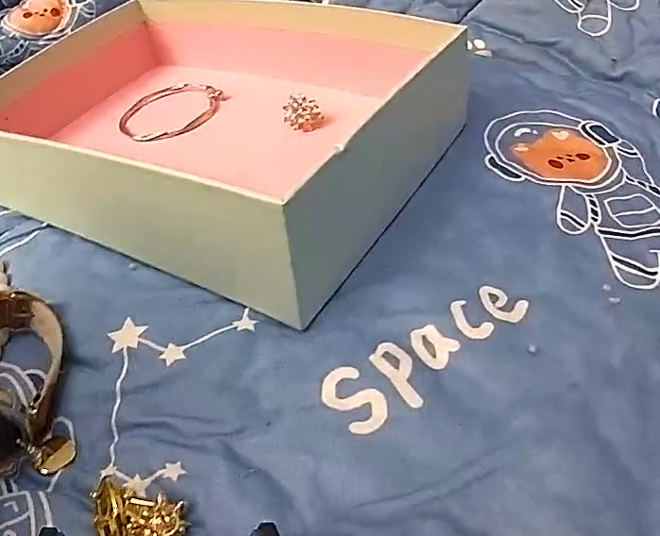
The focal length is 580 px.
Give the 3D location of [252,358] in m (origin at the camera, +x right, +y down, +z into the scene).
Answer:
(-0.023, 0.027, 0.173)

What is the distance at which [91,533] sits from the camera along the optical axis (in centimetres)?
12.9

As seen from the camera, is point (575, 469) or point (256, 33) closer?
point (575, 469)

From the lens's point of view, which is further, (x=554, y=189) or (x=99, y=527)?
(x=554, y=189)

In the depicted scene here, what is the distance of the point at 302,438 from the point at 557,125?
202mm

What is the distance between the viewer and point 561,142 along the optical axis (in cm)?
25.2

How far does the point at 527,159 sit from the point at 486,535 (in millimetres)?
164

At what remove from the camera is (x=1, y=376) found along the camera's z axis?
171 mm

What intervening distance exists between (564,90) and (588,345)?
176 mm

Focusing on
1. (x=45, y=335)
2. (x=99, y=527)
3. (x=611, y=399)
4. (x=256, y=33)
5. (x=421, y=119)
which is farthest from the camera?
(x=256, y=33)

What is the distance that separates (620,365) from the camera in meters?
0.16

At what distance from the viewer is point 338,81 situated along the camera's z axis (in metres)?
0.29

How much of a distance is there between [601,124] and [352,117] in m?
0.13

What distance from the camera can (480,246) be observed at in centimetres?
20.3

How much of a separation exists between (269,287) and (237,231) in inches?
0.79

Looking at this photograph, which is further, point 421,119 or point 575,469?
point 421,119

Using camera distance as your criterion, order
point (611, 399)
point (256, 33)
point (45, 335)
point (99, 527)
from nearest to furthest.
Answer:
1. point (99, 527)
2. point (611, 399)
3. point (45, 335)
4. point (256, 33)

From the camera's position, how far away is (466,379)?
0.16m

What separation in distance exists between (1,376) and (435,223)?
0.16 m

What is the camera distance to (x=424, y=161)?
0.741 feet

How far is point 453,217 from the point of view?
0.21 meters

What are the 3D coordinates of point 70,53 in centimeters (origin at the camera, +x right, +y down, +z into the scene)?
(-13.2, -12.5, 28.4)

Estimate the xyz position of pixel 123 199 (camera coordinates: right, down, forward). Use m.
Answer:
(-0.067, -0.024, 0.183)
